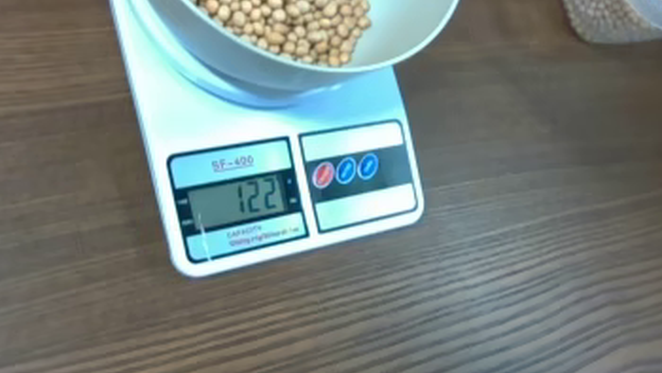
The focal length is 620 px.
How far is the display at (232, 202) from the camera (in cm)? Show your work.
Physical size ≈ 4.9 cm
Endpoints: (193, 211), (283, 192)
Apparent size = √((283 - 193)² + (211 - 192)²) = 92 px
Distance = focal length × physical size / apparent size = 620 × 4.9 / 92 = 33.0 cm
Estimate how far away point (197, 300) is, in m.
0.32
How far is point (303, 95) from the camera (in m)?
0.32
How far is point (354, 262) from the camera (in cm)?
35.6
